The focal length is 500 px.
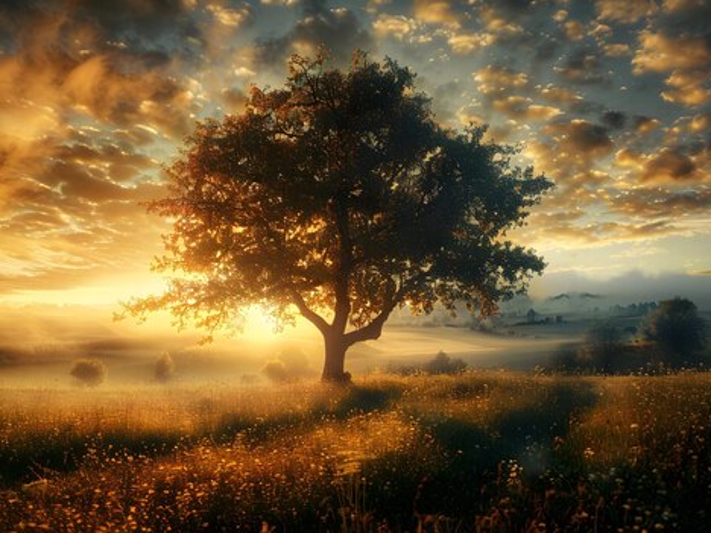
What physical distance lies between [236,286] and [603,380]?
52.0 ft

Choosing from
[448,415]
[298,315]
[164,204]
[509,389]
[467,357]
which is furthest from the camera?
[467,357]

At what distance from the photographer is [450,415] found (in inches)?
492

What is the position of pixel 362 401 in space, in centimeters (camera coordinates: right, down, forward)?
(22, 430, 1608)

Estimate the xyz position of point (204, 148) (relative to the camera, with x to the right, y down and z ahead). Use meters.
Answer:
(-5.84, -4.59, 19.46)

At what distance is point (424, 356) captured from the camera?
251ft

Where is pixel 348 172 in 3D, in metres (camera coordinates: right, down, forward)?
(-0.26, -3.58, 19.11)

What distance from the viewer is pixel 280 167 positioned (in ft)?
62.7

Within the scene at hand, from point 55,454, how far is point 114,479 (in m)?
4.15

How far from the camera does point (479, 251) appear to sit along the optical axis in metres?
20.9

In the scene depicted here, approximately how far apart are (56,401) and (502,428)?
52.1ft

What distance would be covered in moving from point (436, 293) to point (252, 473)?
16.3 meters

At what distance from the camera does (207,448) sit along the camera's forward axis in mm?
10102

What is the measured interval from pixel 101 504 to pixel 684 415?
34.3 ft

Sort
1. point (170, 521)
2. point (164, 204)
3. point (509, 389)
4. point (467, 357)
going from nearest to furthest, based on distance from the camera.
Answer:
point (170, 521), point (509, 389), point (164, 204), point (467, 357)

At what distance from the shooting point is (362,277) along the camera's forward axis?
23.2 meters

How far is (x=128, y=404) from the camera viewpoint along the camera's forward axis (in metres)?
16.4

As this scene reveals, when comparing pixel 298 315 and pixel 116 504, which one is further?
pixel 298 315

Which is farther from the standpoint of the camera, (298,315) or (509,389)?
(298,315)

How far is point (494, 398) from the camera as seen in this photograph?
580 inches

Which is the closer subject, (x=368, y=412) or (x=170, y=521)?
(x=170, y=521)

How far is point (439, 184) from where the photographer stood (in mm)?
20947

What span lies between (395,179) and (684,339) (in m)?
41.9
